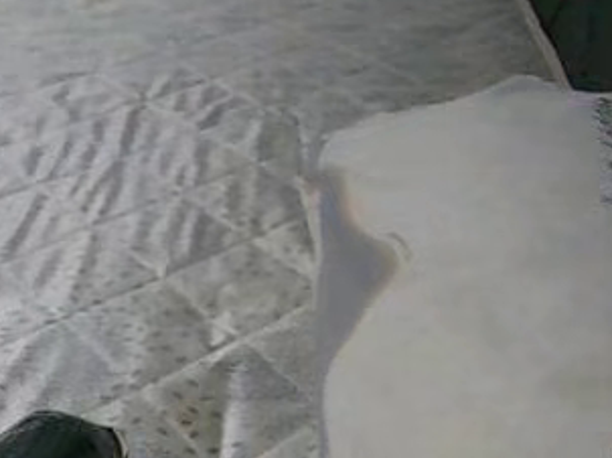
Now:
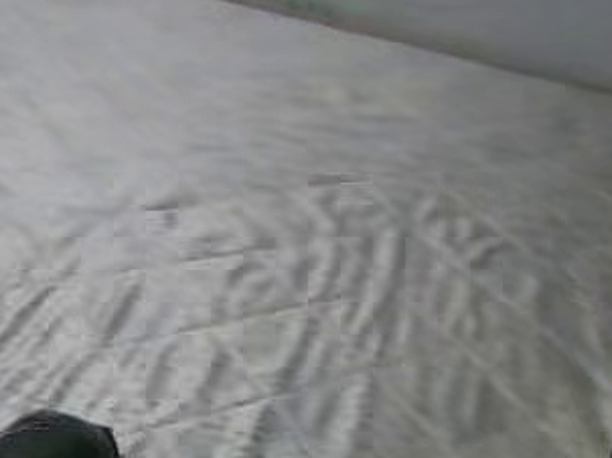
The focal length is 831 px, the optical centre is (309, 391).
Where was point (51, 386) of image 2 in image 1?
out of view
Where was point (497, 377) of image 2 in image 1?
[215, 211]
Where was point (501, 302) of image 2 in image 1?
[225, 149]
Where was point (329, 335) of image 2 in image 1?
[56, 206]
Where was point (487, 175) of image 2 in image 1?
[220, 45]
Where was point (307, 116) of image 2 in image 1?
[43, 24]
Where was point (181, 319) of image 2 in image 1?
out of view
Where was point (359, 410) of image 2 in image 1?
[82, 260]
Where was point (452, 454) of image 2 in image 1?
[169, 279]
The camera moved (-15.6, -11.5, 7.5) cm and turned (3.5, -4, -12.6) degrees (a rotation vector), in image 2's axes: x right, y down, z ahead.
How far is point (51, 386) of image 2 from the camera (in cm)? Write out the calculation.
In image 1: out of view, so can't triangulate
Depth ~ 60.5 cm
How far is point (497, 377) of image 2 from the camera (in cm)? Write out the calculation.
In image 1: (215, 211)
Lens distortion: small
Corrected for the turn = (215, 211) rotated by (-3.5, 4, 12.6) degrees = (309, 254)
Disparity in x = 309 - 497 = -188 px
Pixels from centre = 309 - 309 = 0 px
Depth = (focal length * move right - pixels from centre * move ahead) / disparity = (831 * (-15.6) - 0 * 7.5) / (-188) = (-12963.6 - 0) / (-188) = -12963.6 / (-188) = 69.0 cm
